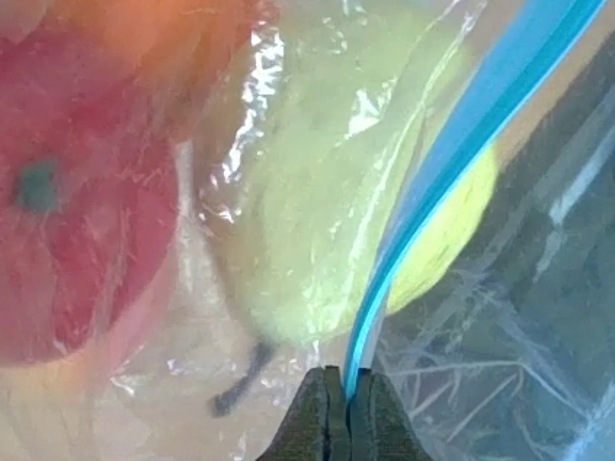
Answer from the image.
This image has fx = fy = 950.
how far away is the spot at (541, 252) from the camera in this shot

Approx. 47.5 cm

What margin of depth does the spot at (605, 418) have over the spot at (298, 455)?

Approx. 41.9 cm

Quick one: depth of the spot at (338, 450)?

Approx. 10.8 cm

